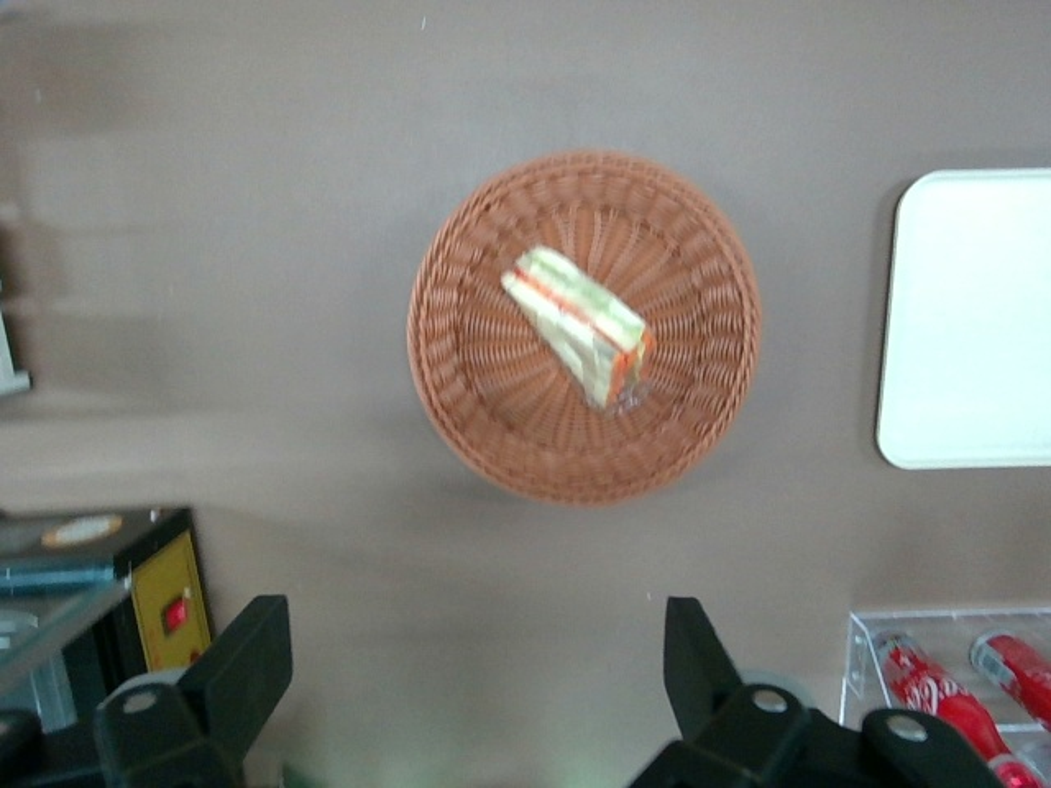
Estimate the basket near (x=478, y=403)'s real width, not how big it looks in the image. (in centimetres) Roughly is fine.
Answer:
Around 29 centimetres, I'd say.
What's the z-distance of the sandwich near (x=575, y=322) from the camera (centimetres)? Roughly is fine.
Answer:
48 centimetres, roughly.
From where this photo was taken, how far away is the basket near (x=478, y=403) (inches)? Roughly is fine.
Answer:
Approximately 23 inches.
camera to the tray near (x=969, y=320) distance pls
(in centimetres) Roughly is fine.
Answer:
Approximately 57 centimetres.
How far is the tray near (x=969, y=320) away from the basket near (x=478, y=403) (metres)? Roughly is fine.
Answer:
Approximately 0.45 metres.
